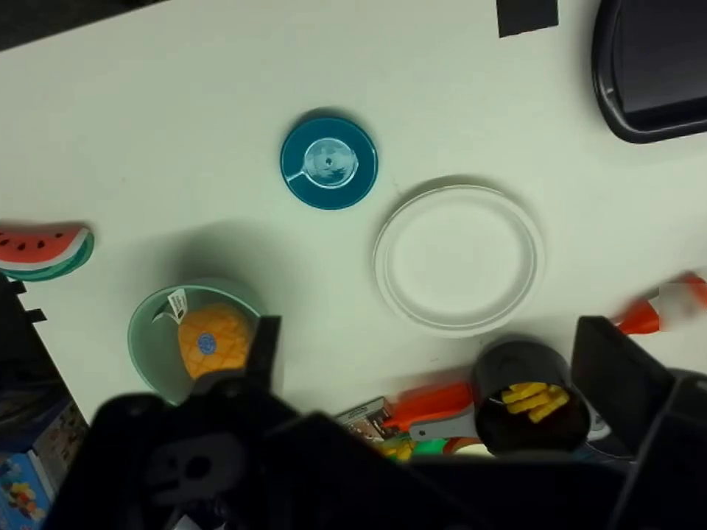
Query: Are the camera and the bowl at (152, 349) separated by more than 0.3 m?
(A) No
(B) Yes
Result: B
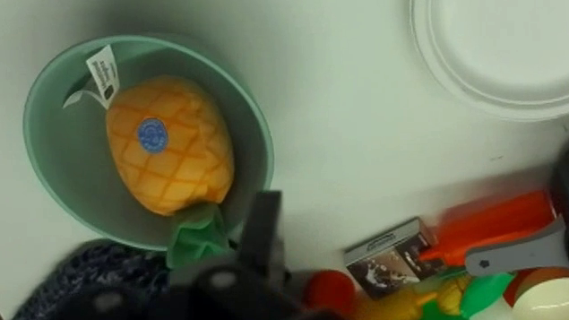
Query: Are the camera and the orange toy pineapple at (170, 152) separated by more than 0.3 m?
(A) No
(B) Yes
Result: B
